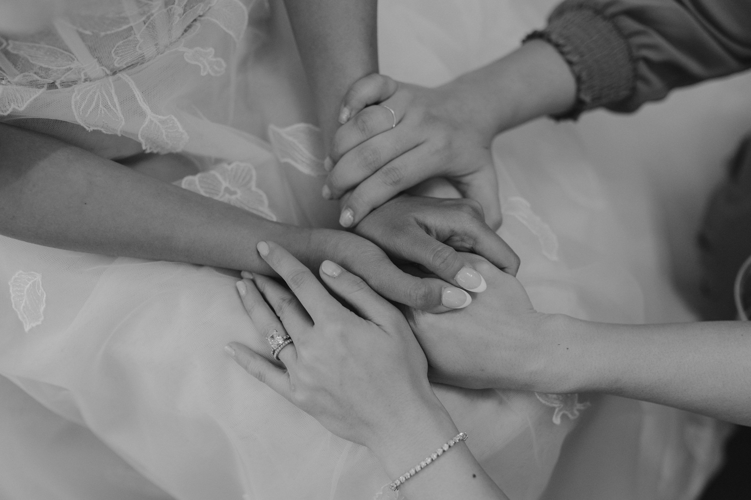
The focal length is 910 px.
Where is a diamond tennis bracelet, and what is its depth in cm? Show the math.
Pixel: (427, 461)
Opposite edges: (389, 488), (465, 432)
Size in pixels = √((465 − 389)² + (488 − 432)²) = 94 px
True size ≈ 6.1 cm
Depth = focal length × true size ÷ size in pixels = 910 × 6.1 ÷ 94 = 59.1 cm
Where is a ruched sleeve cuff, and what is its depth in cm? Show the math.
Pixel: (590, 55)
Opposite edges: (563, 4), (616, 101)
Size in pixels = √((616 − 563)² + (101 − 4)²) = 111 px
True size ≈ 9.6 cm
Depth = focal length × true size ÷ size in pixels = 910 × 9.6 ÷ 111 = 78.7 cm
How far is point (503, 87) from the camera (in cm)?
76.0
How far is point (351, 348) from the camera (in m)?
0.588
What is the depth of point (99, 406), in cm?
63.2
